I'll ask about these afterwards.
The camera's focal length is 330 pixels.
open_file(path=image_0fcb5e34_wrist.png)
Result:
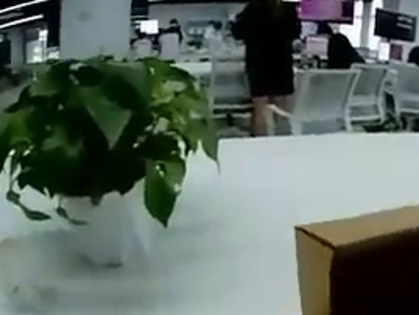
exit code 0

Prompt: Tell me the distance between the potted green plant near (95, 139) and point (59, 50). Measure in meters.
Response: 5.38 m

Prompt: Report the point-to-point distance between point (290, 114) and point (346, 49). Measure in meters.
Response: 1.14 m

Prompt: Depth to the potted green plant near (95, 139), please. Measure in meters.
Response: 0.37 m

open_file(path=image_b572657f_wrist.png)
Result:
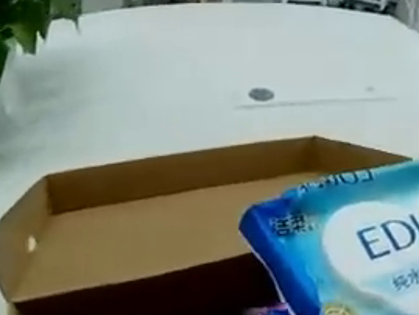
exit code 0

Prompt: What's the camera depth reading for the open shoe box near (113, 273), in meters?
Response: 0.20 m

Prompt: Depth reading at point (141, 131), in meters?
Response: 0.44 m

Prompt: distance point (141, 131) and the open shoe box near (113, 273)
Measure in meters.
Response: 0.27 m

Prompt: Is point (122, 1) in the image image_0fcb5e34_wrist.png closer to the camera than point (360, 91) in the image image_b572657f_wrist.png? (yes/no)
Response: no

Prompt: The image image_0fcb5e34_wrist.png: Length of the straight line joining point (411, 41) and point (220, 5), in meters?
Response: 4.01 m

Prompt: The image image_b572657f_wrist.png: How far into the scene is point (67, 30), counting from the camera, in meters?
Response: 0.80 m

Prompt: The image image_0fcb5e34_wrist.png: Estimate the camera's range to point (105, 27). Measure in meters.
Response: 4.98 m

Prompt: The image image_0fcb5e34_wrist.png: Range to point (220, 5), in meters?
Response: 6.16 m

